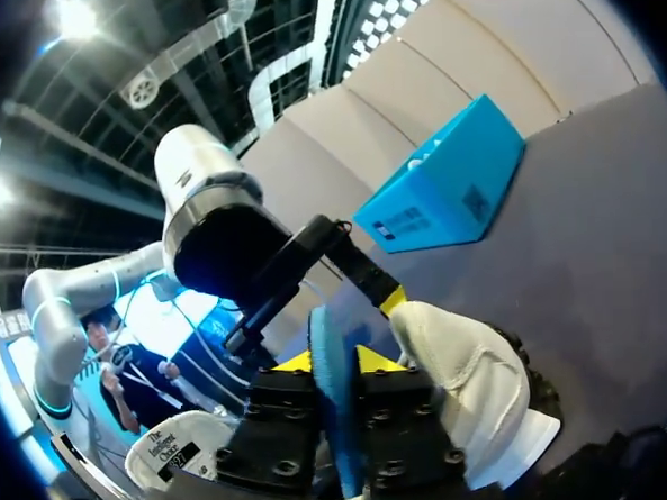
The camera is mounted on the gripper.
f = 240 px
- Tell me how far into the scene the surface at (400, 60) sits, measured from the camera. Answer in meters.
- 1.662 meters
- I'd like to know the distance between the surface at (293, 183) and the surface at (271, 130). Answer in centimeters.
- 49.8 centimeters
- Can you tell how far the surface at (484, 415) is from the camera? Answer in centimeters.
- 6.4 centimeters
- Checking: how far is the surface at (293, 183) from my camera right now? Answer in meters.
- 1.782 meters
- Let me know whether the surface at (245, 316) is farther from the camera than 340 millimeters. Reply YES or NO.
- NO
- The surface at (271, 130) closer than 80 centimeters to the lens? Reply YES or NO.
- NO
